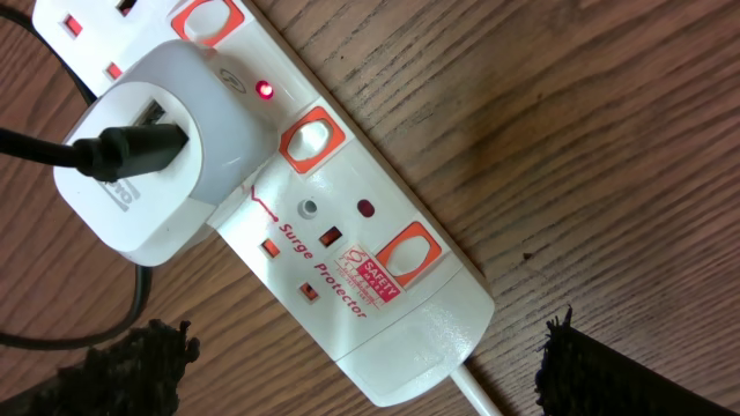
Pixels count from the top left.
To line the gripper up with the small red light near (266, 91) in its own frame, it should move 3.5 centimetres to the left and 5.3 centimetres up.
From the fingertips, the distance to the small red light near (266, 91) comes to 9.0 centimetres.
